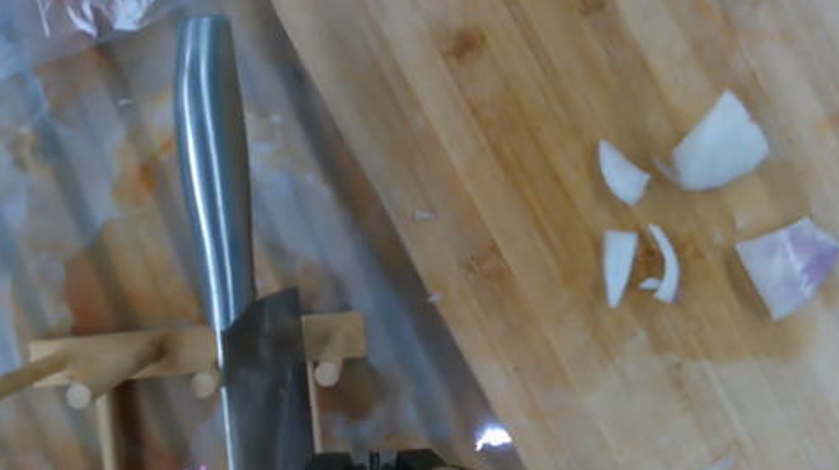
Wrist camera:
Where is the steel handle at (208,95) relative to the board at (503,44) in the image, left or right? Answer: left
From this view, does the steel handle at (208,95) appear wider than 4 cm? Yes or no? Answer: no
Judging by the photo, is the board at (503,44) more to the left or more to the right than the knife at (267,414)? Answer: right
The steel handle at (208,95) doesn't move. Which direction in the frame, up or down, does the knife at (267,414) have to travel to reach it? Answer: up
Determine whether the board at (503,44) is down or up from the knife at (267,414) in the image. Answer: up
